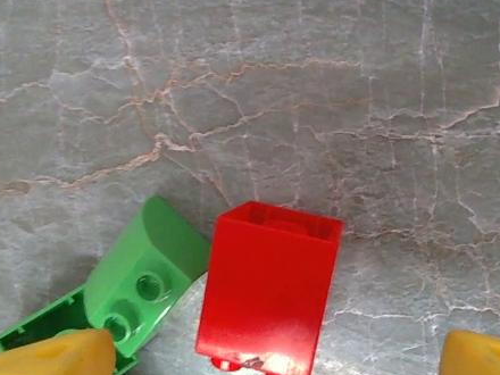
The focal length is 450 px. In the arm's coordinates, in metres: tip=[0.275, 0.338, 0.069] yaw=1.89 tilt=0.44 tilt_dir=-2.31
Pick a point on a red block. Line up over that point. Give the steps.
Red block: at (267, 297)
Spot straight below the gripper: (295, 319)
Error right in the image ≈ -0.007 m
Error up in the image ≈ 0.005 m
Image right, in the arm's axes = (cos(yaw), sin(yaw)) = (cos(1.89), sin(1.89)) = (-0.314, 0.949)
Image up, in the arm's axes = (-sin(yaw), cos(yaw)) = (-0.949, -0.314)
Move = error right · image right + error up · image up = -0.007 · (-0.314, 0.949) + 0.005 · (-0.949, -0.314) = (-0.003, -0.008) m
Goal = tip + move = (0.275, 0.338) + (-0.003, -0.008) = (0.272, 0.330) m
Length of the move = √((-0.003)² + (-0.008)²) = 0.009 m
Lined up before moving (within 0.02 m)? 0.009 < 0.02, so yes
